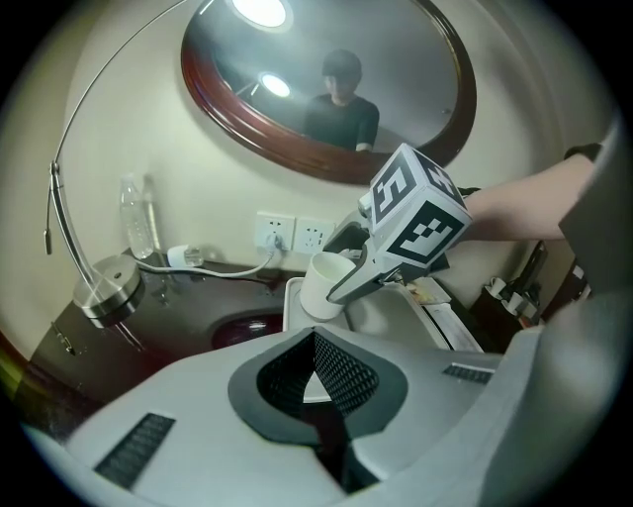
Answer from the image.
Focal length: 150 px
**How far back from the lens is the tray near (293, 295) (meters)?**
0.29 meters

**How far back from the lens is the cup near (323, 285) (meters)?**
0.21 meters

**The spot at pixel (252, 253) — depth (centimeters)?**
37 centimeters

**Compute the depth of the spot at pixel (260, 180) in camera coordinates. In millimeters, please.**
297 millimeters

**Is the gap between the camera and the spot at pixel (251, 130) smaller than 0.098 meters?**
no

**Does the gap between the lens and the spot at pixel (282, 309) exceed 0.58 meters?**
no

